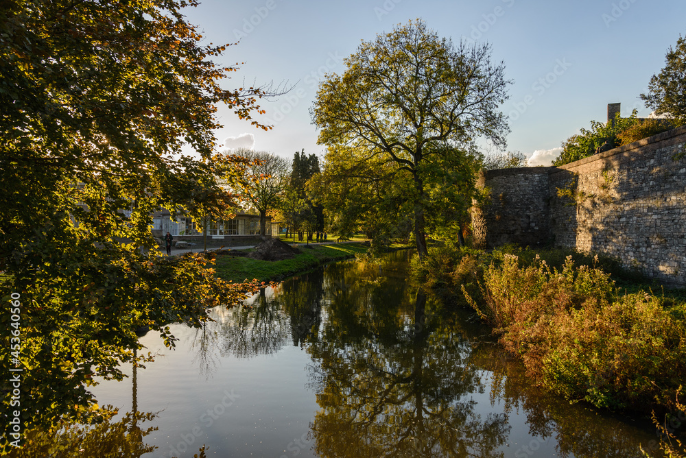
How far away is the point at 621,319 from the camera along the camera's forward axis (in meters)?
6.57

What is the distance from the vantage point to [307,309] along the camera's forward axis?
15000 millimetres

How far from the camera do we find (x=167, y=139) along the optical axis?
480cm

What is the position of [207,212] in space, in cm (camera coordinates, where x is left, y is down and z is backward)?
(187, -22, -506)

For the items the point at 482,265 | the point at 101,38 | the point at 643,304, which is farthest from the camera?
the point at 482,265

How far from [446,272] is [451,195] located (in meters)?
3.64

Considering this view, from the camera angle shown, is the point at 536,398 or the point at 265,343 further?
the point at 265,343

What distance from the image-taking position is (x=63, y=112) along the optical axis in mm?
3346

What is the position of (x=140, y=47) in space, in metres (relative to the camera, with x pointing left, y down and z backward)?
(2.47, -2.21, -4.47)

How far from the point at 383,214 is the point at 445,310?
241 inches

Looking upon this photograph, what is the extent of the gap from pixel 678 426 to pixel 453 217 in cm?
1338

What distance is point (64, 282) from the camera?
3969 mm

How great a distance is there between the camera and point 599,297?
27.2 ft

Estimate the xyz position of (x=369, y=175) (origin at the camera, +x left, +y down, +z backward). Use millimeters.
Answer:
(-1391, -2799, -19297)

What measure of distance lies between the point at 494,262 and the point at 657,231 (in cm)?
534

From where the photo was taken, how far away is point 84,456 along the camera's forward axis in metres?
5.06

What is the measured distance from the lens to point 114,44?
162 inches

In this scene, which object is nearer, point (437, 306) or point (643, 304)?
point (643, 304)

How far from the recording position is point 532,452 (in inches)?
219

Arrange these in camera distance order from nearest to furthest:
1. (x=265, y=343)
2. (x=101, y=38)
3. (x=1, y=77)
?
(x=1, y=77), (x=101, y=38), (x=265, y=343)

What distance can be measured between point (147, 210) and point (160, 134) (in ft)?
3.34

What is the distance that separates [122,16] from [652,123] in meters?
16.9

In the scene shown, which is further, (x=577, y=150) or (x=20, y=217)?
(x=577, y=150)
